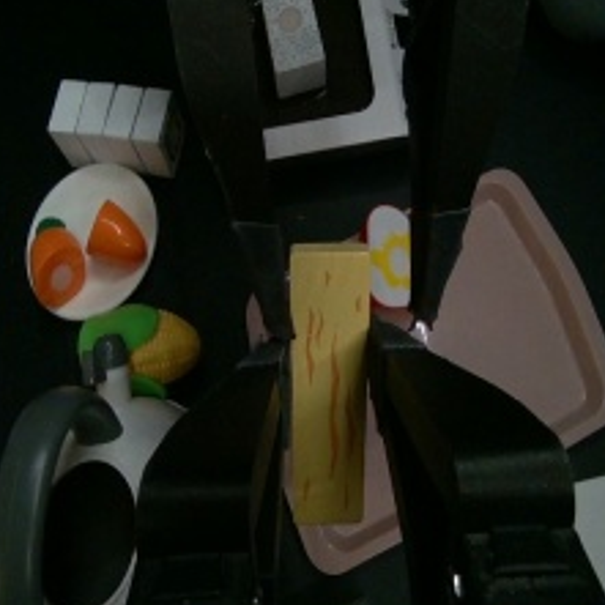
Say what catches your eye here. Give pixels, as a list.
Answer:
- slab [332, 392]

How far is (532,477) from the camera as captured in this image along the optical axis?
7.1cm

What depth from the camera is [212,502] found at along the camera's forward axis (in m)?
0.072

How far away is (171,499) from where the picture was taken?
0.072 meters

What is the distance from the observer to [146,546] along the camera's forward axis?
0.072 metres

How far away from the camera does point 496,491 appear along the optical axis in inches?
2.80

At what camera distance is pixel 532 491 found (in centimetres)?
7.1

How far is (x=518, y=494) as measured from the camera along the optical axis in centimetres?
7.1
